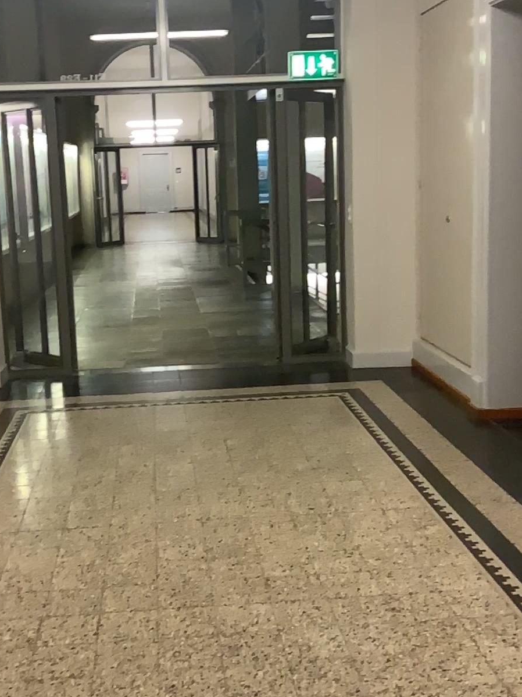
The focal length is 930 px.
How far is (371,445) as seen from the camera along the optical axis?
16.5ft

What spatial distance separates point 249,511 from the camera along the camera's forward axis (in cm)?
415

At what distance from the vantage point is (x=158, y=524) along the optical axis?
4010 millimetres

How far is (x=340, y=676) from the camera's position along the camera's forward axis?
281 centimetres

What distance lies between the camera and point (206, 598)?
3333 millimetres

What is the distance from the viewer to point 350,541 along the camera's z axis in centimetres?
382

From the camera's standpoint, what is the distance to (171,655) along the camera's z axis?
9.68 feet

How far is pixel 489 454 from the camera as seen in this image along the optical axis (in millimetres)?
4795

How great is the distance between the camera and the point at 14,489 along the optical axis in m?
4.42
